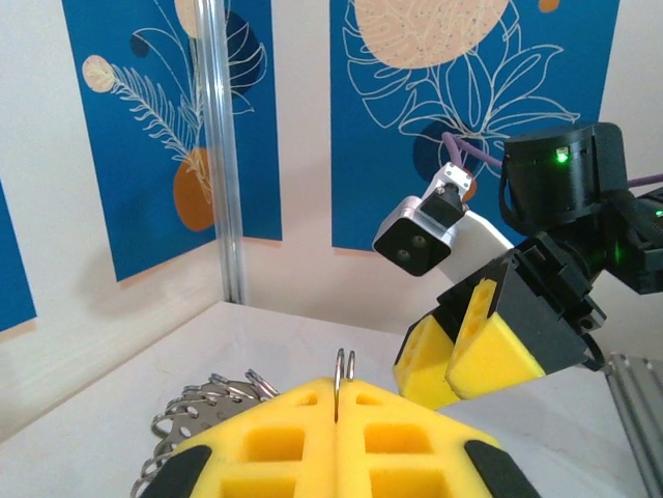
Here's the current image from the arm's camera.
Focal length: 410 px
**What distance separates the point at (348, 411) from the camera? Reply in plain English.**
The camera is separated from the point at (348, 411) by 2.9 inches.

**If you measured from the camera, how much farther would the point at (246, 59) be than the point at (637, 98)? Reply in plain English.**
In this image, the point at (246, 59) is behind the point at (637, 98) by roughly 8.3 inches.

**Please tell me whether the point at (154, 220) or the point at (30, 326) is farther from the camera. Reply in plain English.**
Comparing the point at (154, 220) with the point at (30, 326), the object at greater depth is the point at (154, 220).

